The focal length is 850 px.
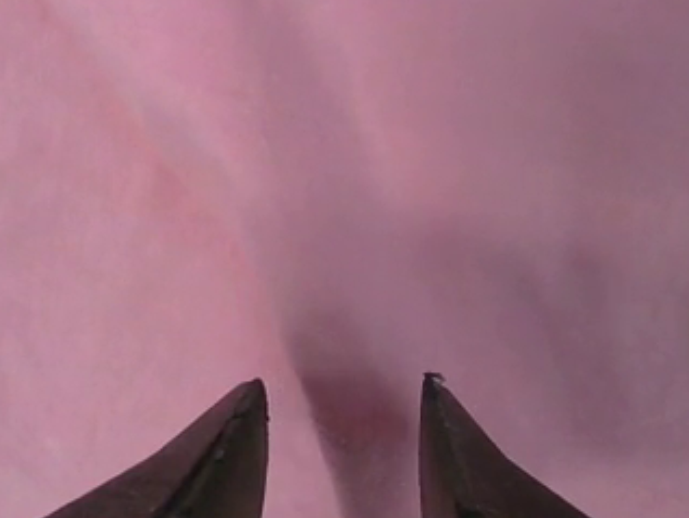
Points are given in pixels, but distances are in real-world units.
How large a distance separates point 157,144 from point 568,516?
105 mm

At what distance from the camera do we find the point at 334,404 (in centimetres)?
17.9

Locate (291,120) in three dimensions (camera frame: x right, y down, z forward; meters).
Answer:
(-0.010, -0.026, 0.160)

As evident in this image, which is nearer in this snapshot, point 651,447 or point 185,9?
point 185,9

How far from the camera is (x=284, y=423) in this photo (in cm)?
18.2

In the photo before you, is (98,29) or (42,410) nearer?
(98,29)

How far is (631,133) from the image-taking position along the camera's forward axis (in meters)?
0.166

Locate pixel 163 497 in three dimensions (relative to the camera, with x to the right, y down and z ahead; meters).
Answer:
(-0.020, 0.026, 0.093)

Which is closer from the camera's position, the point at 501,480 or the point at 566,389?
the point at 501,480

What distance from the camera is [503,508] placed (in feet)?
0.288

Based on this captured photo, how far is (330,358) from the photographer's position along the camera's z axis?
175 mm

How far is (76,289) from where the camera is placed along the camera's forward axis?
16.9cm

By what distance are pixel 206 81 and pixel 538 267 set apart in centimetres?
7.5

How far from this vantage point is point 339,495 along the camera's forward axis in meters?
0.188

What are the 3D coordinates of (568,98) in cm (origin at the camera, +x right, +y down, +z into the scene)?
(4.3, -3.1, 16.4)

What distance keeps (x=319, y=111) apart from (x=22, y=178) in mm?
57

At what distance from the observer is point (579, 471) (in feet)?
0.626

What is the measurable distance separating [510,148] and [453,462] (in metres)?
0.081

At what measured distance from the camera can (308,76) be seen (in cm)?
15.8

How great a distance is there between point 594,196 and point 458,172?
0.029m

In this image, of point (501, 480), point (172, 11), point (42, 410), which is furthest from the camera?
point (42, 410)

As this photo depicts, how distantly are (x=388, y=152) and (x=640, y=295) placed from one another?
0.205 ft

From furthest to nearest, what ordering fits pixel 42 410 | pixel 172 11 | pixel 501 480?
pixel 42 410, pixel 172 11, pixel 501 480
